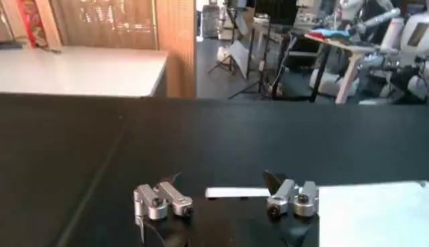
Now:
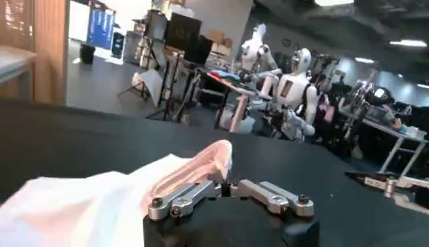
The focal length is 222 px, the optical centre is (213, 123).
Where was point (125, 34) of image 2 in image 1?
[201, 9]
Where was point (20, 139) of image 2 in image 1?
[224, 138]
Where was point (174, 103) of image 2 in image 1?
[269, 73]
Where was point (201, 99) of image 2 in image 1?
[289, 63]
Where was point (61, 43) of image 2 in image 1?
[190, 37]
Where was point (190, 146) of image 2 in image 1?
[362, 129]
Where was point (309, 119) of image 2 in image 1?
out of view
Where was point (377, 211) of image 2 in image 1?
out of view
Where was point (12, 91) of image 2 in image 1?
hidden
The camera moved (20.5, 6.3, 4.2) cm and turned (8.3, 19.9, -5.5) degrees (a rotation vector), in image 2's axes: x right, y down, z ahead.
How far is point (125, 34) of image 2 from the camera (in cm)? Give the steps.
In image 1: (201, 9)
Lens distortion: small
With the camera's turn undone = (201, 9) rotated by (-8.3, -19.9, 5.5) degrees = (132, 36)
Parallax in x = 132 - 125 = 7 px, too small to triangulate
Depth by eye ≈ 502.9 cm
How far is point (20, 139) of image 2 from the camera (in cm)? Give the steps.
In image 1: (224, 138)
Lens distortion: small
With the camera's turn undone = (224, 138) rotated by (-8.3, -19.9, 5.5) degrees = (141, 170)
Parallax in x = 141 - 20 = 121 px
Pixels from centre = 141 - 213 = -72 px
Depth = (focal length · move right - pixels from centre · move ahead) / parallax = (222 · 20.5 - (-72) · 4.2) / 121 = (4551 - (-302.4)) / 121 = 4853.4 / 121 = 40.1 cm
